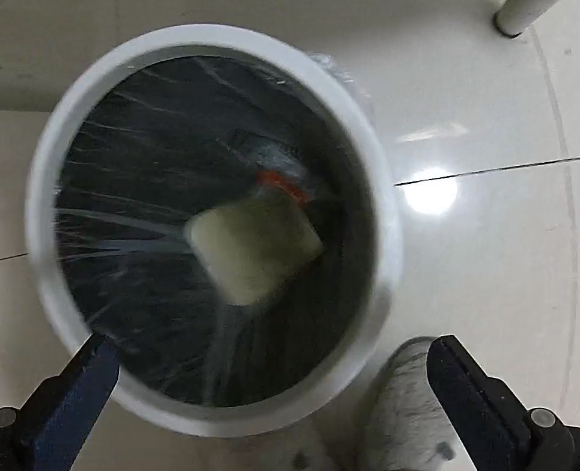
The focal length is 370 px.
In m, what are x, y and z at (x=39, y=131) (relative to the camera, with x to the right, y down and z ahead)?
(-0.397, -0.166, 0.475)

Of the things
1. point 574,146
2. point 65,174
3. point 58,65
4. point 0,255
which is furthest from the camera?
point 0,255

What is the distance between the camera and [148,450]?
0.498 m

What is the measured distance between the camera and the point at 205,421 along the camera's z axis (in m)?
0.197

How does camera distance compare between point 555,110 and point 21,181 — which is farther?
point 21,181

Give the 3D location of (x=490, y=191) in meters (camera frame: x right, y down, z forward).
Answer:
(0.221, -0.048, 0.364)

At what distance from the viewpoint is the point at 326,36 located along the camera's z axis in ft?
1.243

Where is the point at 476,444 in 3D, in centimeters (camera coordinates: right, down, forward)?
(5.2, 5.7, 8.0)

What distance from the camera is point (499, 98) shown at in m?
0.348

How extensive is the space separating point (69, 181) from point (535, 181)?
0.451m

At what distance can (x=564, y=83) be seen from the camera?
0.325 metres

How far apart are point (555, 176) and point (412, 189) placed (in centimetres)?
18.0

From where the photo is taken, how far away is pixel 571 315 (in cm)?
35.5

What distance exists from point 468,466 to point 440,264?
1.000 ft

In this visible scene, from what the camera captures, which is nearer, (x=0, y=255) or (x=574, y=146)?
(x=574, y=146)

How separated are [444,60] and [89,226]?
1.275ft

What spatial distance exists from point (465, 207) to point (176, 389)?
0.333 m

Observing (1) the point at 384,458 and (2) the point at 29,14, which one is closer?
(1) the point at 384,458

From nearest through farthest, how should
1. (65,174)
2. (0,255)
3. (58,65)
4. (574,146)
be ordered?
(65,174) < (574,146) < (58,65) < (0,255)

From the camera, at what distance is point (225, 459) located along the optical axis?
469 mm

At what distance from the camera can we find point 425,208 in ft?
1.251

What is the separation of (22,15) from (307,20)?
55.7 centimetres

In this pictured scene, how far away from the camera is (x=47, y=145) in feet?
0.635
